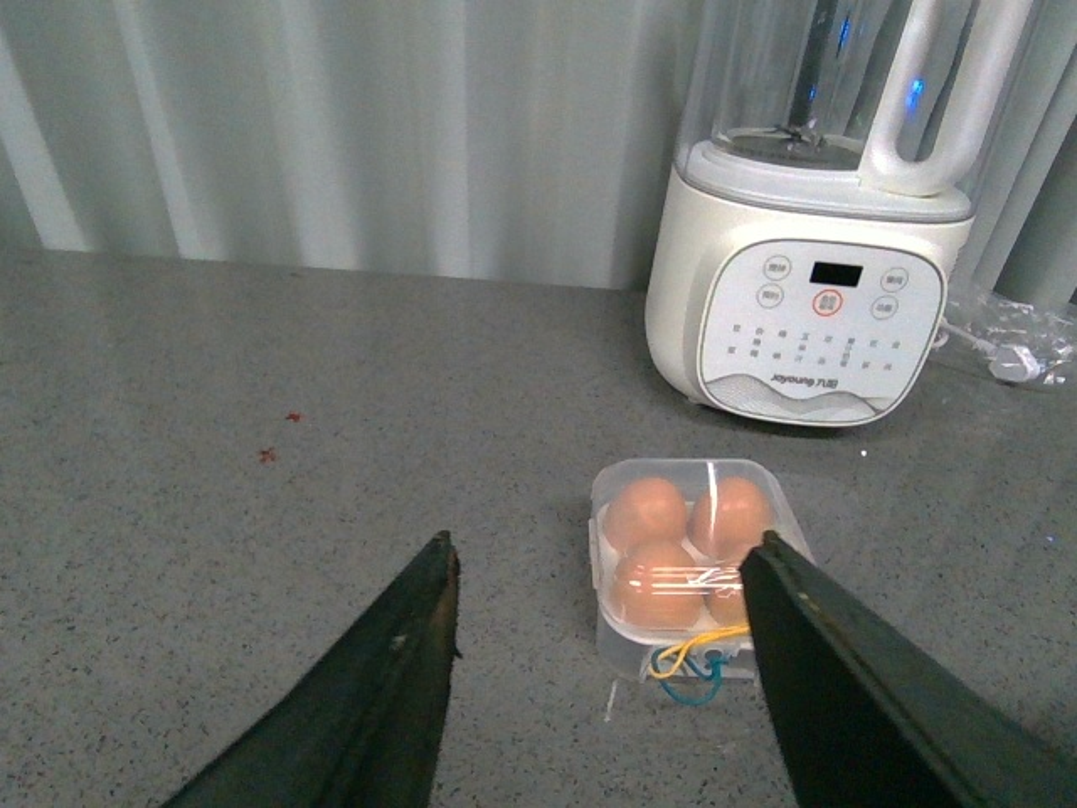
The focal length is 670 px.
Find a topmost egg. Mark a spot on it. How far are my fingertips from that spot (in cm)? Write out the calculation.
Where the fingertips would meet: at (596, 555), depth: about 10.2 cm
Topmost egg: at (648, 512), depth: about 34.8 cm
Forward = object depth - fingertip depth = 34.8 - 10.2 = 24.6 cm
Right of the fingertips: about 4.9 cm
Down from the fingertips: about 3.0 cm
Straight-line distance = sqrt(forward^2 + right^2 + down^2) = sqrt(24.6^2 + 4.9^2 + 3.0^2) = 25.3 cm
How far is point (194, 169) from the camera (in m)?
0.70
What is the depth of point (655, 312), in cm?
52.9
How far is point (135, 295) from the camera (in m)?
0.68
